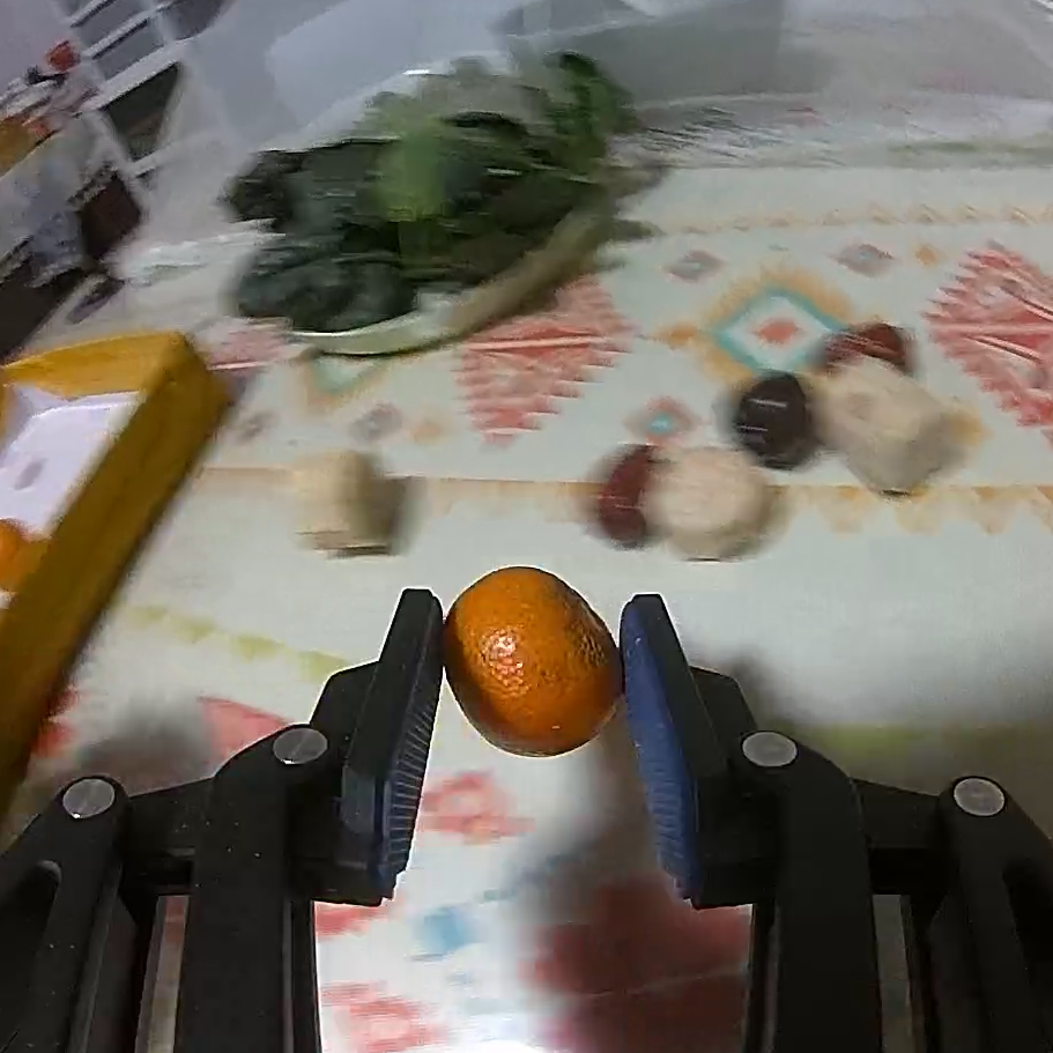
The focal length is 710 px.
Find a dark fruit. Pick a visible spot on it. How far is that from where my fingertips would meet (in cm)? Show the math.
Where the fingertips would meet: at (530, 624), depth ≈ 12.9 cm
Dark fruit: at (776, 430), depth ≈ 19.0 cm
Forward = object depth - fingertip depth = 19.0 - 12.9 = 6.1 cm
Right of the fingertips ≈ 6.9 cm
Down from the fingertips ≈ -3.6 cm
Distance = √(forward² + right² + down²) = √(6.1² + 6.9² + (-3.6)²) = 9.9 cm
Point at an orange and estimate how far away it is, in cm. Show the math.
Location: (532, 666)
Edge pixels: (467, 714), (592, 610)
Apparent span = √((592 - 467)² + (714 - 610)²) = 163 px
Actual span ≈ 2.7 cm
Depth = focal length × actual span / apparent span = 710 × 2.7 / 163 = 11.8 cm
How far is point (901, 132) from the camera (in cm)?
28.8
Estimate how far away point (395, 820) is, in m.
0.075
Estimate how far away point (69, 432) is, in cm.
37.8
